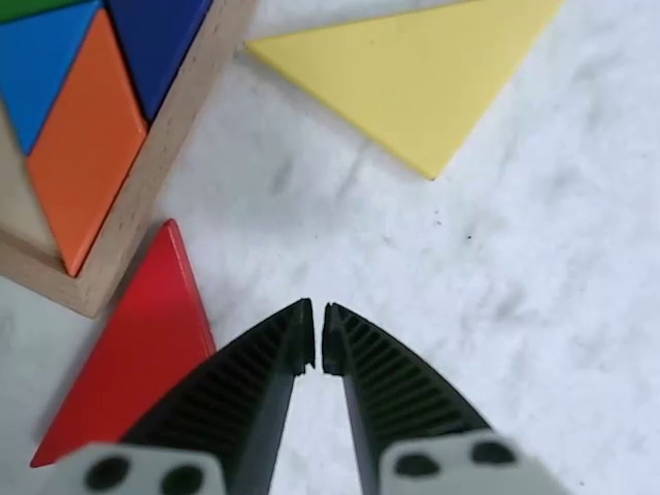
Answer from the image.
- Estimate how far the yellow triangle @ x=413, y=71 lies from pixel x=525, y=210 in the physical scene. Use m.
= 0.059
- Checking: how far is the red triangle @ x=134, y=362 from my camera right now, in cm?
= 14.8
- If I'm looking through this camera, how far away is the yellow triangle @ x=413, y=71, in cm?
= 13.8
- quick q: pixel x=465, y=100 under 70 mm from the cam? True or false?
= False.
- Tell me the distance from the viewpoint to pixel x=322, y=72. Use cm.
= 13.6
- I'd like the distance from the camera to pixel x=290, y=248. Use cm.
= 15.0
